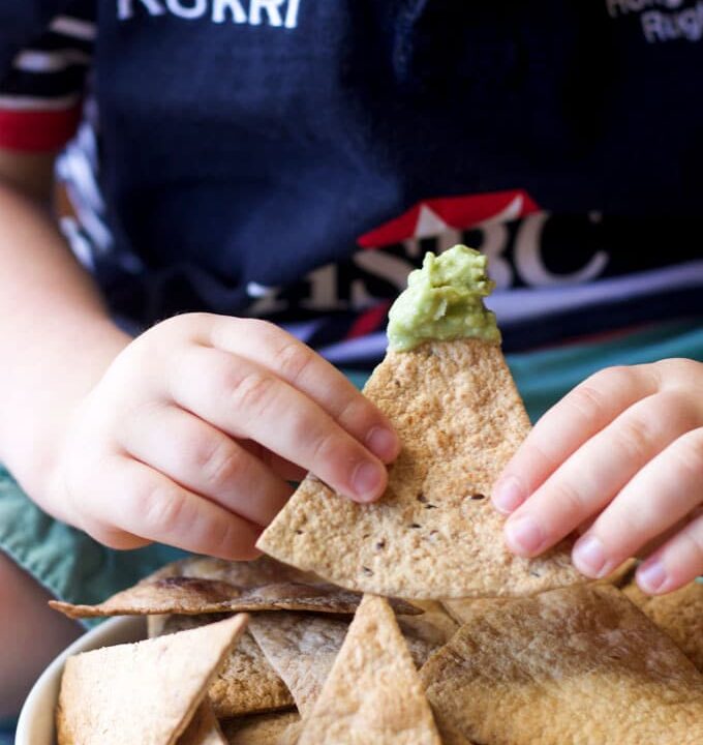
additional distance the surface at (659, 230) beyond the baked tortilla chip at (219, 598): 164 mm
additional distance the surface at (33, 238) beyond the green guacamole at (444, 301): 183 mm
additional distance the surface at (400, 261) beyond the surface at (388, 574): 202 mm
